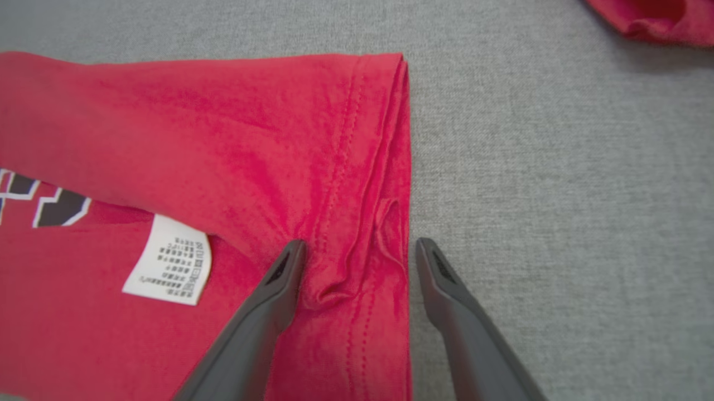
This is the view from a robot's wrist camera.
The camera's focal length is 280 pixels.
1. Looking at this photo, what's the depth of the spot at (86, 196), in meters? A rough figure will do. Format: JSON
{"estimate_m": 0.11}
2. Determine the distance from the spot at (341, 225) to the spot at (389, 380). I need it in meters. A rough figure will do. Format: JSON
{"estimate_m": 0.05}
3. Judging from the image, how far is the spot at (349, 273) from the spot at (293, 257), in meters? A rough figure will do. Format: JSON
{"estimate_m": 0.02}
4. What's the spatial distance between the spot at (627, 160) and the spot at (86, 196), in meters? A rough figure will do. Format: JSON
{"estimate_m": 0.21}
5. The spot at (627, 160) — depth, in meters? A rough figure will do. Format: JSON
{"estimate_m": 0.09}
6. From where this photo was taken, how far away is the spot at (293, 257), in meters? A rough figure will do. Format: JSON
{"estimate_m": 0.08}
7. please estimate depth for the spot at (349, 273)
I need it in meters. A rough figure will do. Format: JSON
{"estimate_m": 0.09}
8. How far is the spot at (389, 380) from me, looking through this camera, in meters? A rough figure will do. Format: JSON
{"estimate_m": 0.08}
